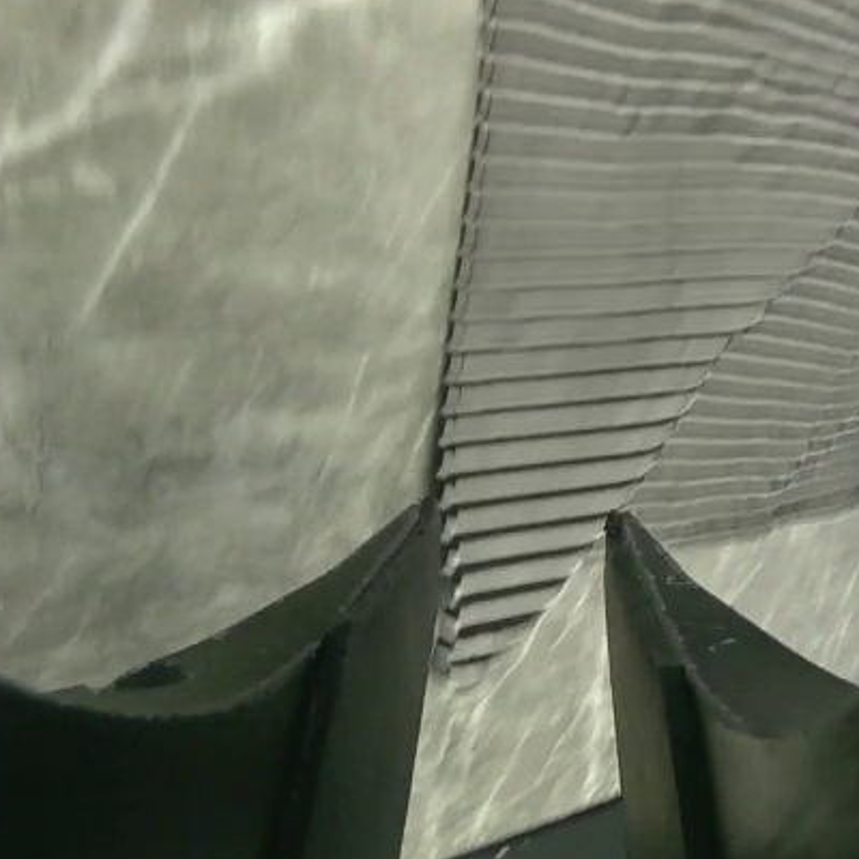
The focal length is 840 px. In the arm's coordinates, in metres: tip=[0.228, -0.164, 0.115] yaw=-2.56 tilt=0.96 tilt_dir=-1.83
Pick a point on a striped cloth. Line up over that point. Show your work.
Striped cloth: at (733, 97)
Spot straight below the gripper: (240, 407)
Gap right in the image ≈ 0.209 m
Gap up in the image ≈ 0.086 m
Image right, in the arm's axes = (cos(yaw), sin(yaw)) = (cos(-2.56), sin(-2.56)) = (-0.836, -0.549)
Image up, in the arm's axes = (-sin(yaw), cos(yaw)) = (0.549, -0.836)
Move = gap right × image right + gap up × image up = 0.209 × (-0.836, -0.549) + 0.086 × (0.549, -0.836) = (-0.128, -0.187) m
New position = tip + move = (0.228, -0.164) + (-0.128, -0.187) = (0.100, -0.351) m
Length of the move = √((-0.128)² + (-0.187)²) = 0.227 m
Lined up before the move (within 0.02 m)? 0.227 ≥ 0.02, so no
